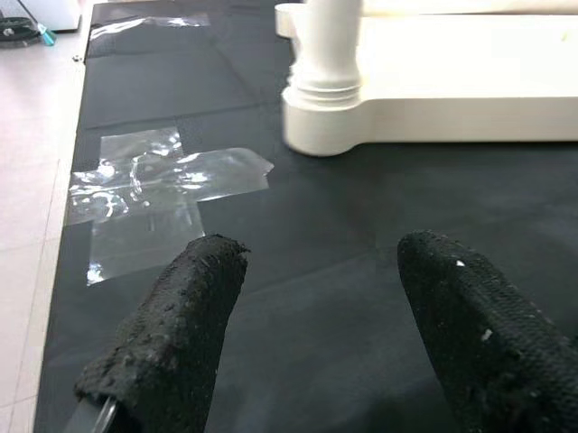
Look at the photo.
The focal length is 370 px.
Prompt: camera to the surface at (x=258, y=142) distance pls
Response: 272 mm

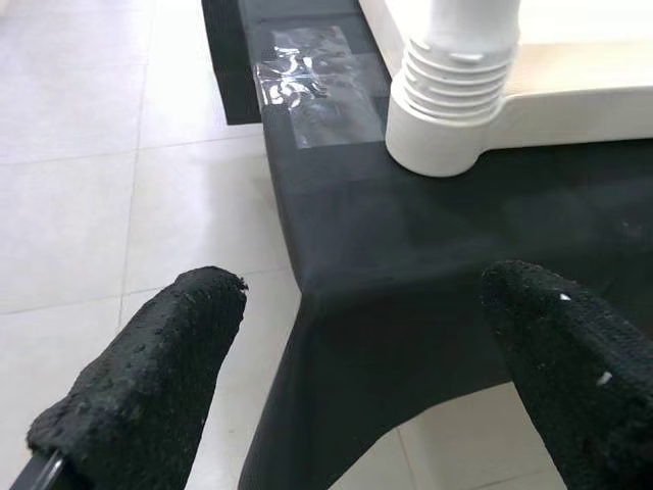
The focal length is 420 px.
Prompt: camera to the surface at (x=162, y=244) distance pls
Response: 979 mm

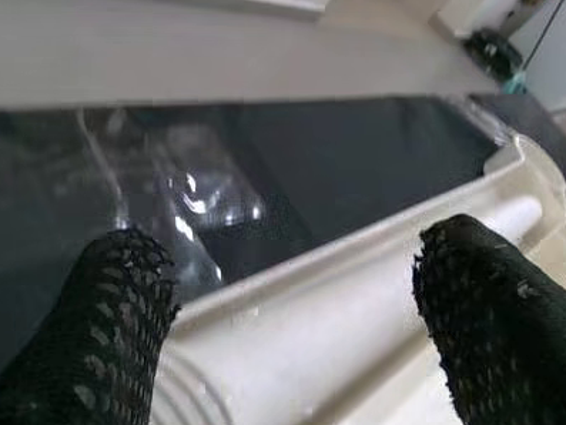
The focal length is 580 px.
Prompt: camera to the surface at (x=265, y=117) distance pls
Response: 347 mm

